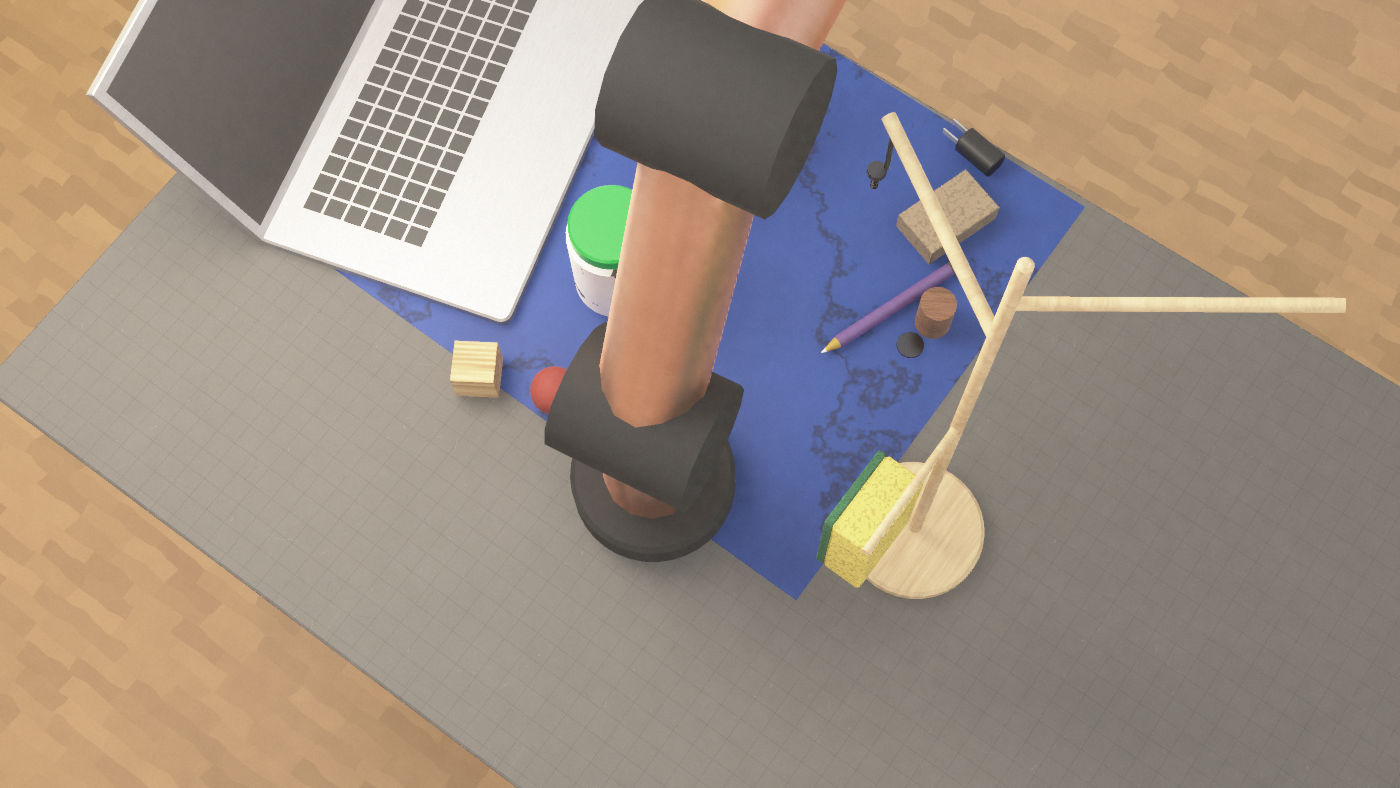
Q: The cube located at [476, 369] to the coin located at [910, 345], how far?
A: 0.36 m
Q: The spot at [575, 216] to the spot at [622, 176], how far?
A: 0.15 m
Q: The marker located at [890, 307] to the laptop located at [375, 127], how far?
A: 0.48 m
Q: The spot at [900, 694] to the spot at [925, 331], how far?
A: 0.30 m
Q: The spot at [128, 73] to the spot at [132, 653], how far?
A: 1.15 m
